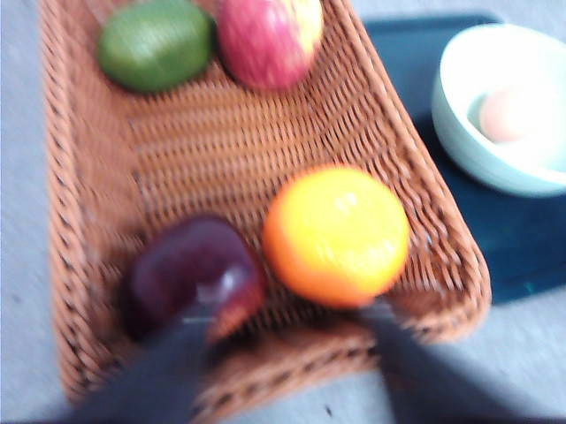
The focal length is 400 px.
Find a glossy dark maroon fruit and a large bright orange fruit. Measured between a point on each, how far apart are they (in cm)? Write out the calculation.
Glossy dark maroon fruit: pixel (199, 264), depth ≈ 17.2 cm
Large bright orange fruit: pixel (337, 231), depth ≈ 19.1 cm
Gap across the image ≈ 6.3 cm
Depth gap = 19.1 - 17.2 = 1.9 cm
Total distance = √(gap across the image² + depth gap²) = √(6.3² + 1.9²) = 6.6 cm
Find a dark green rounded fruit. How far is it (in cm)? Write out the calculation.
Location: (156, 43)
Edge pixels: (97, 46), (213, 46)
Apparent size = 213 - 97 = 116 px
Actual size ≈ 7.1 cm
Depth = focal length · actual size / apparent size = 400 · 7.1 / 116 = 24.5 cm
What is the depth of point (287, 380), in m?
0.162
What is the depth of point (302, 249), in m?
0.192
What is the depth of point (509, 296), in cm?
26.6
